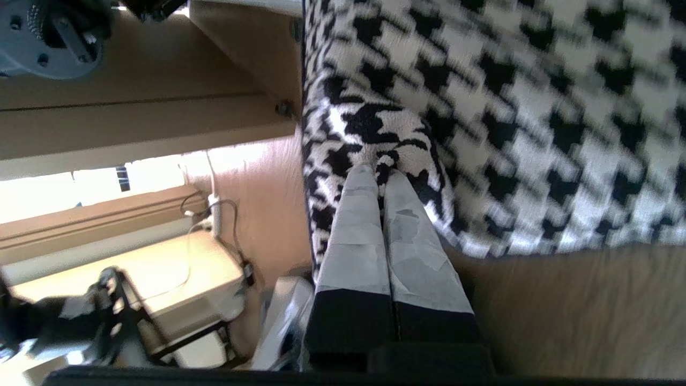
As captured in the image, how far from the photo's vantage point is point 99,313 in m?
0.530

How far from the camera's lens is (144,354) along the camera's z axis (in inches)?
19.78

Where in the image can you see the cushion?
(536, 107)

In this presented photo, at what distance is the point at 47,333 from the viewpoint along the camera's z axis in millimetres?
487

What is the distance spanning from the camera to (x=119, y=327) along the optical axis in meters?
0.524

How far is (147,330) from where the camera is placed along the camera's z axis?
52.6 cm

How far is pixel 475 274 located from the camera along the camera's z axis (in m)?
0.567
